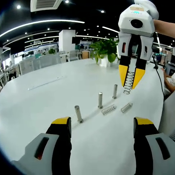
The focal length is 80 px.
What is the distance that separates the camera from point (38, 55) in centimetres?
263.8

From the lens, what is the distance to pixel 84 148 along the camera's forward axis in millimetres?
134

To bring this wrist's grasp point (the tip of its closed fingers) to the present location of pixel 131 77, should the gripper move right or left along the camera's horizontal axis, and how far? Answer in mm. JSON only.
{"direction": "right", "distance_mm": 71}

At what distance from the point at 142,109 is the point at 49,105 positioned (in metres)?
0.34

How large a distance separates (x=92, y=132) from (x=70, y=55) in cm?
315.9

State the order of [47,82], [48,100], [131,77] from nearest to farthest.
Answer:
[131,77]
[48,100]
[47,82]

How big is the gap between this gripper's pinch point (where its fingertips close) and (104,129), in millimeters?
83

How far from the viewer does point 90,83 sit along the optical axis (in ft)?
1.36

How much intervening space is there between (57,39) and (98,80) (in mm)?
6439

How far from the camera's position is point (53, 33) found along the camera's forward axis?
4296 millimetres

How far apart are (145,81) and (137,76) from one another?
39.3 centimetres

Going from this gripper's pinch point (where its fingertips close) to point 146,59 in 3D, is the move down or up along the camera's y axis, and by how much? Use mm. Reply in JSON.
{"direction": "up", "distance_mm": 113}

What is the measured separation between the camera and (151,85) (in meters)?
0.35

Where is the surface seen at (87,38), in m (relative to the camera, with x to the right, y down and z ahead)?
(-0.195, -3.986, 5.371)

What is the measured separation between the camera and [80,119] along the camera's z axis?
195 millimetres

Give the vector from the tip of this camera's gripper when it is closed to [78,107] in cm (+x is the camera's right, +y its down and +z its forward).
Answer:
(-4.5, -0.9, 6.3)

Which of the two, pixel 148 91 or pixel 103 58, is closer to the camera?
pixel 148 91

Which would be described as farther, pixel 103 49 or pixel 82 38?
pixel 82 38

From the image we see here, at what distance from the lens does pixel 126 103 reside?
0.832 feet

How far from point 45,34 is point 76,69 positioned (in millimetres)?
5903

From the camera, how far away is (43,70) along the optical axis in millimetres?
773

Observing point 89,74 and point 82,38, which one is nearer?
point 89,74

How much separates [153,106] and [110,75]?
354mm

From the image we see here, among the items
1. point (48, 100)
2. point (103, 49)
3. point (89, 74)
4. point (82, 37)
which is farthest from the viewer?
point (82, 37)

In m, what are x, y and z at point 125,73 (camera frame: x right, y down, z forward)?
(0.077, -0.030, 0.143)

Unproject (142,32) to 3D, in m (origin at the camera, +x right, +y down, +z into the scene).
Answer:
(0.104, -0.111, 0.094)

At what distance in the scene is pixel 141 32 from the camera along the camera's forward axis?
9.6cm
